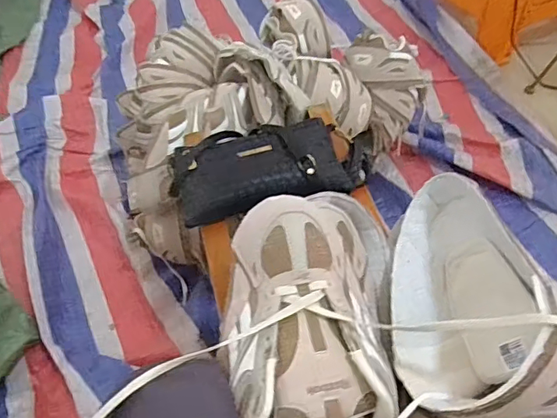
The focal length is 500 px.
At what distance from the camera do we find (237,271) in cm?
46.3

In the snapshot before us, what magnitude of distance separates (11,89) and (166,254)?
74.9cm

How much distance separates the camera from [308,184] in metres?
0.619

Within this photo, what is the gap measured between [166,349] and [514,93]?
96.2 cm

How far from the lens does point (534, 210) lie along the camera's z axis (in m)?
0.999

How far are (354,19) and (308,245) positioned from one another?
112.8 cm

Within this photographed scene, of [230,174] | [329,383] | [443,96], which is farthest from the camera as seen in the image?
[443,96]

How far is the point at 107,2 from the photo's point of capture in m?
1.513

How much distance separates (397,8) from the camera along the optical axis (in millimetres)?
1411

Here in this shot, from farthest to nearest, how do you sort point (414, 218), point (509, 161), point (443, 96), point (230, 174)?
point (443, 96), point (509, 161), point (230, 174), point (414, 218)

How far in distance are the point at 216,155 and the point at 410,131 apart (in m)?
0.582

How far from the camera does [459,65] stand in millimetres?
1244

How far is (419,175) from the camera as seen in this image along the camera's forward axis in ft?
3.518

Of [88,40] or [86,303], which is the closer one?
[86,303]

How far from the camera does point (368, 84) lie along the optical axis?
88.7 centimetres

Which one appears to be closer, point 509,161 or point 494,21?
point 509,161

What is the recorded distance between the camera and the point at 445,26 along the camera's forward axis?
1302 mm

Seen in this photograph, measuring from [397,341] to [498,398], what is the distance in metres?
0.123

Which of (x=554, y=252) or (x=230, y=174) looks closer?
(x=230, y=174)

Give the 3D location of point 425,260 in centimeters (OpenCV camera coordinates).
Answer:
(15.2, 5.3, 51.7)

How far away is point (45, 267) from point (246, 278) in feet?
2.099

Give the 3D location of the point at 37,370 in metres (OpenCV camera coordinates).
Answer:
(-0.404, 0.270, 0.839)

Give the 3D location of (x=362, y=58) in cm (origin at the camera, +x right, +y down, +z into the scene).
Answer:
(14.6, -26.2, 87.3)
